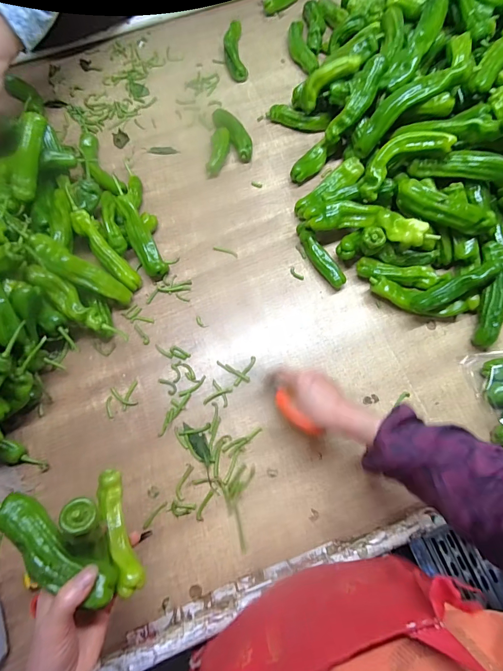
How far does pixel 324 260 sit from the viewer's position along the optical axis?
59.4cm

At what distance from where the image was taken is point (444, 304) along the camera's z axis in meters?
0.548

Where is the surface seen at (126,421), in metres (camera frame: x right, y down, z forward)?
(-0.203, 0.140, 0.545)

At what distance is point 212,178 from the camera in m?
0.691

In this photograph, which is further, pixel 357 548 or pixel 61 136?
pixel 61 136

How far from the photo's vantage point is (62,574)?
0.314 m

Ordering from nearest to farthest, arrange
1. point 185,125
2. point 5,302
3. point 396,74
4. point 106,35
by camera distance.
point 5,302
point 396,74
point 185,125
point 106,35

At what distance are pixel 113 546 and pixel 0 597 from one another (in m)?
0.277

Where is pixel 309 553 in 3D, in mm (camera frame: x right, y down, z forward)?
(85, 318, 489)

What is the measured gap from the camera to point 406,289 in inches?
23.23

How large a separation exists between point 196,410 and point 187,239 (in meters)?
0.324

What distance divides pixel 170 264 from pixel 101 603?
1.630ft

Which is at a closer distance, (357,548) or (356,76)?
(357,548)

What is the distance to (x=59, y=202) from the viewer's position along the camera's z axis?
57.7 cm

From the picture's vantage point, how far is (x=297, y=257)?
24.78 inches

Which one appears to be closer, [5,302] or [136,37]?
[5,302]

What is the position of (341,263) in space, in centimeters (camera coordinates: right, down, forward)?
(16.7, -13.4, 62.4)

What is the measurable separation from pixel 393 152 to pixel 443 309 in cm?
27.5

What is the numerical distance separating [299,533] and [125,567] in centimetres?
25.8

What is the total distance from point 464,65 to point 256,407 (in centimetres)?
62.3

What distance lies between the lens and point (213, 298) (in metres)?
0.609

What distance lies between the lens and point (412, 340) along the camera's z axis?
22.87 inches

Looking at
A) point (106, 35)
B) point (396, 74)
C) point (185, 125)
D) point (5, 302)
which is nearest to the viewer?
point (5, 302)
